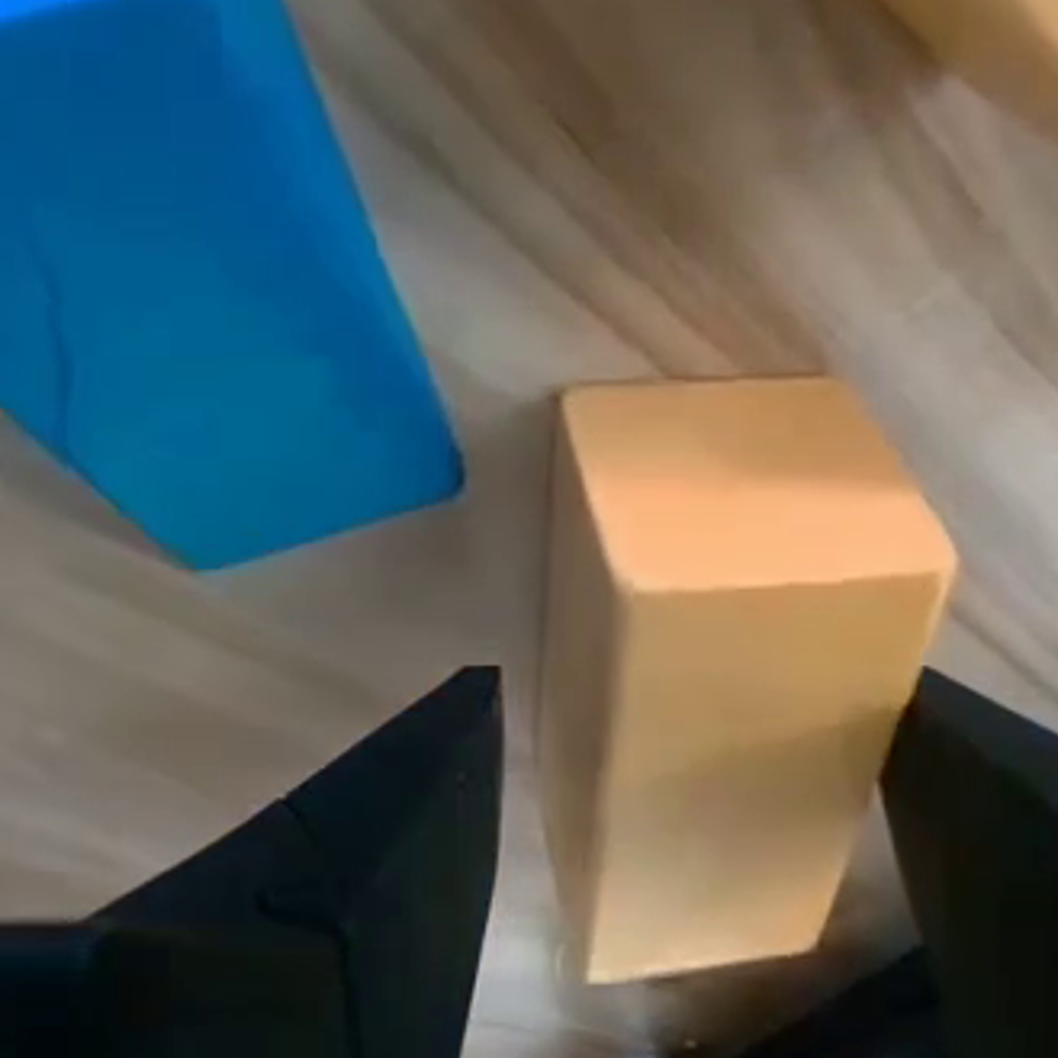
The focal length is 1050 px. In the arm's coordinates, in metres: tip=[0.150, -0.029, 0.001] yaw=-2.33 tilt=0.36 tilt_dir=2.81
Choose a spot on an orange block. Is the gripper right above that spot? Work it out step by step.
Orange block: at (750, 561)
Going straight down, the gripper lands at: (698, 705)
Error right in the picture ≈ 0.001 m
Error up in the picture ≈ 0.028 m
Picture right, in the arm's axes = (cos(yaw), sin(yaw)) = (cos(-2.33), sin(-2.33)) = (-0.688, -0.725)
Picture up, in the arm's axes = (-sin(yaw), cos(yaw)) = (0.725, -0.688)
Move = error right * picture right + error up * picture up = 0.001 * (-0.688, -0.725) + 0.028 * (0.725, -0.688) = (0.020, -0.020) m
Target = tip + move = (0.150, -0.029) + (0.020, -0.020) = (0.170, -0.049) m
Length of the move = sqrt(0.020^2 + (-0.020)^2) = 0.028 m
Lined up (within 0.02 m)? 0.028 >= 0.02, so no
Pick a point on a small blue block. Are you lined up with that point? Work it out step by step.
Small blue block: at (14, 120)
Going straight down, the gripper lands at: (698, 705)
Error right in the picture ≈ -0.044 m
Error up in the picture ≈ 0.066 m
Picture right, in the arm's axes = (cos(yaw), sin(yaw)) = (cos(-2.33), sin(-2.33)) = (-0.688, -0.725)
Picture up, in the arm's axes = (-sin(yaw), cos(yaw)) = (0.725, -0.688)
Move = error right * picture right + error up * picture up = -0.044 * (-0.688, -0.725) + 0.066 * (0.725, -0.688) = (0.078, -0.014) m
Target = tip + move = (0.150, -0.029) + (0.078, -0.014) = (0.228, -0.043) m
Length of the move = sqrt(0.078^2 + (-0.014)^2) = 0.079 m
Lined up (within 0.02 m)? 0.079 >= 0.02, so no
